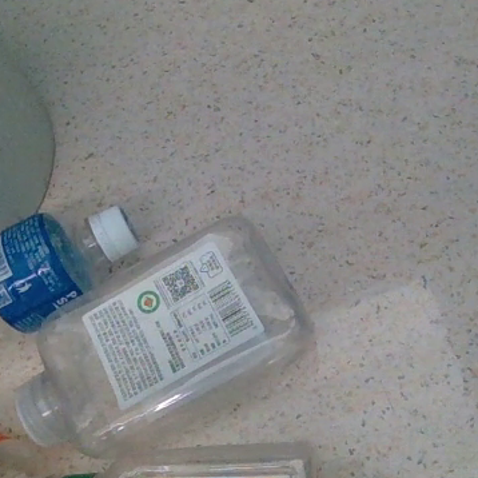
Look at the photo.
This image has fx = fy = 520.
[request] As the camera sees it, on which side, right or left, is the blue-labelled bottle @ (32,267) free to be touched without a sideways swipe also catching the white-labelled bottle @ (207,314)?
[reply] left
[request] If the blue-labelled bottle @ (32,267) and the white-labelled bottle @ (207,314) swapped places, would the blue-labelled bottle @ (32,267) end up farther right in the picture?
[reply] yes
